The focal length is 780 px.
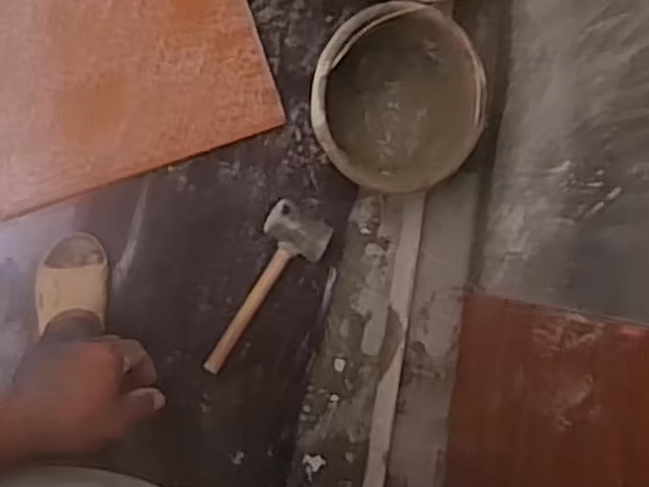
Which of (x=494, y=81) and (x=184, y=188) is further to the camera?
(x=494, y=81)

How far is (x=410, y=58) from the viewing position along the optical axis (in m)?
1.30

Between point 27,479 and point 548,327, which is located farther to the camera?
point 548,327

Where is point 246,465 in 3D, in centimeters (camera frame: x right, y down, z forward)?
(-13.3, 38.1, 131.4)

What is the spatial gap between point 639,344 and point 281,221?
0.57 metres

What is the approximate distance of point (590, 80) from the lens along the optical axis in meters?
1.14

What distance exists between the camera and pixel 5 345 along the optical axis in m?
1.24

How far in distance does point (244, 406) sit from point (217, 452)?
0.297ft

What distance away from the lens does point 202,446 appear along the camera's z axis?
4.257ft

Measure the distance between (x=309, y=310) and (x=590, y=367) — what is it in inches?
18.91

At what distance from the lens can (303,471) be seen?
1356 mm

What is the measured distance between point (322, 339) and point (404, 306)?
0.16m

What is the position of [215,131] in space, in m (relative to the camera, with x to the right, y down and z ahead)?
(-0.181, -0.185, 1.289)

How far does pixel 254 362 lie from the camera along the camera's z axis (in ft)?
4.34

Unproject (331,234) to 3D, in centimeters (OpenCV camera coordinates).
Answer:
(1.0, -1.4, 132.2)

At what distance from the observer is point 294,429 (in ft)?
4.41

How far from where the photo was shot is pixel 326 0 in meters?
1.34

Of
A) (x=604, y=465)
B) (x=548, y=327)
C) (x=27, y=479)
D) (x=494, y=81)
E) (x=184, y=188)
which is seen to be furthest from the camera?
(x=494, y=81)

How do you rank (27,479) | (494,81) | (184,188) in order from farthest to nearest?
(494,81)
(184,188)
(27,479)

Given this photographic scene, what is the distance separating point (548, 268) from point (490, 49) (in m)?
0.45

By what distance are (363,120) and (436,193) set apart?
0.19m

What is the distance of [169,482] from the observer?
4.221 ft
